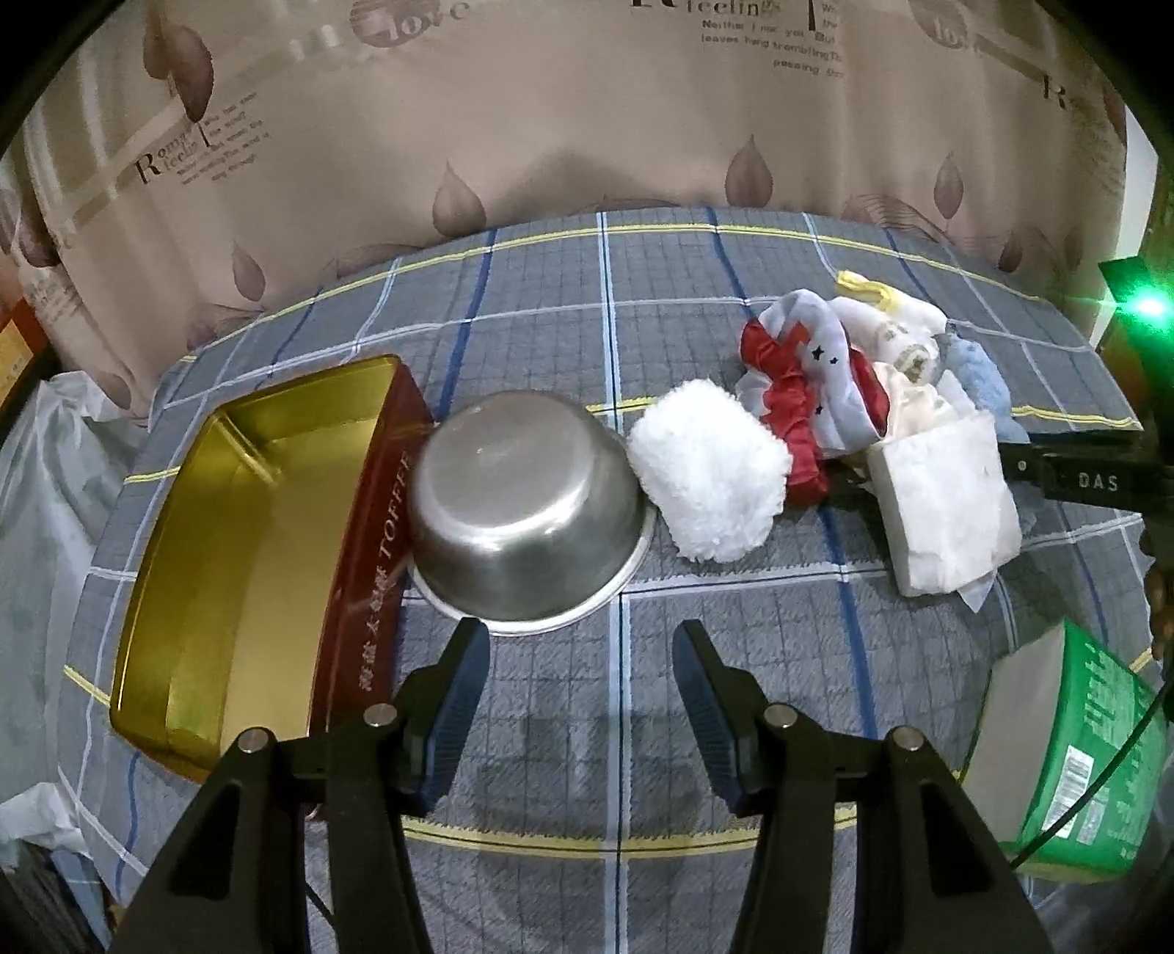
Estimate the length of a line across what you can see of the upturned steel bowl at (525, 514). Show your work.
True size ≈ 11.1 cm
Opposite edges: (530, 390), (533, 633)
Size in the image = √((533 − 530)² + (633 − 390)²) = 243 px
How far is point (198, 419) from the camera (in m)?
0.327
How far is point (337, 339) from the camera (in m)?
0.340
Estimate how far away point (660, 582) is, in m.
0.192
